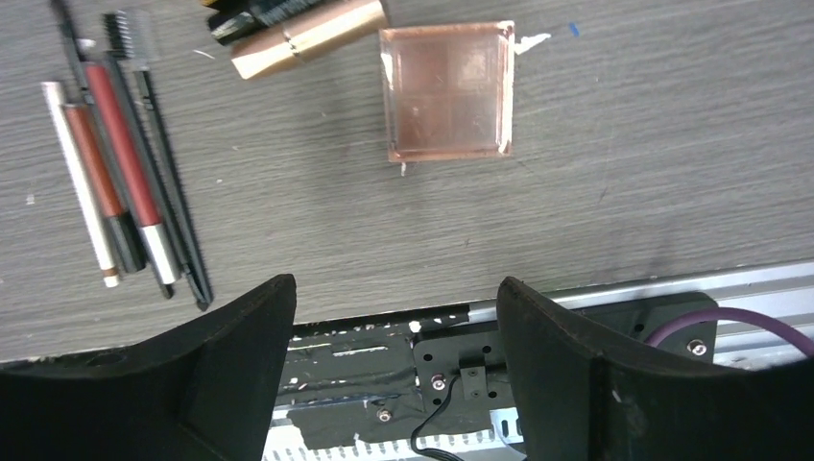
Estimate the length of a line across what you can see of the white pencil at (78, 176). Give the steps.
True span: about 12.6 cm
Endpoints: (50, 82), (112, 286)
Apparent span = sqrt((112 - 50)^2 + (286 - 82)^2) = 213 px
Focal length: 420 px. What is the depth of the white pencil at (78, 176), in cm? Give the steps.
Distance from the camera = focal length * true span / apparent span = 420 * 12.6 / 213 = 24.8 cm
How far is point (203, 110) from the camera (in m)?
0.233
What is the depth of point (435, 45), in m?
0.210
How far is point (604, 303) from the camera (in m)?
0.275
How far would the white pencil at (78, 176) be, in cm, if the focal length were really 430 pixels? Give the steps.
Distance from the camera = focal length * true span / apparent span = 430 * 12.6 / 213 = 25.4 cm
